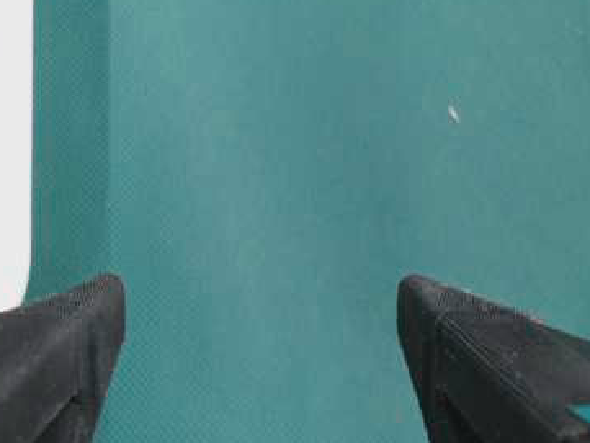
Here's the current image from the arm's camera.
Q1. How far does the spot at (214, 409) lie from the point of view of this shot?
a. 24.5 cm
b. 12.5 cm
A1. a.

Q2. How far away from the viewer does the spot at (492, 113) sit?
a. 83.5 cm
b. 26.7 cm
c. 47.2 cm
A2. b.

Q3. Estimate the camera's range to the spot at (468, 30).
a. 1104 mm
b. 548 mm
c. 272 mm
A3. c.

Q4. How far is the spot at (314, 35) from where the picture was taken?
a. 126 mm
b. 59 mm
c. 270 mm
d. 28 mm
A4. c.

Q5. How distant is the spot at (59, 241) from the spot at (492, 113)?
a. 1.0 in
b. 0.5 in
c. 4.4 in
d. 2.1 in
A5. c.

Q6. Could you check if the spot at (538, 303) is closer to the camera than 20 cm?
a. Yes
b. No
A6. b.

